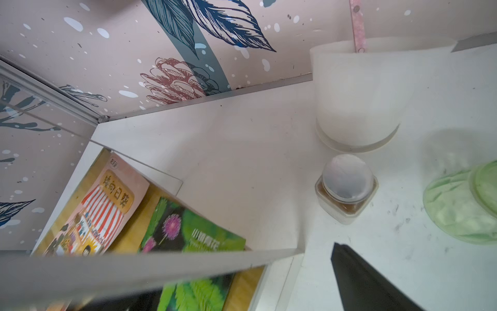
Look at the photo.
With 12 o'clock as straight ahead, which is closer to the direction of the small jar at pixel x=347, y=188 for a viewer in front of the camera looking back at it: 9 o'clock or 3 o'clock?

9 o'clock.

Stitching this image onto the left end of a panorama, would the small jar at pixel x=347, y=188 sit nearer the stitch line than the far edge?

Yes.

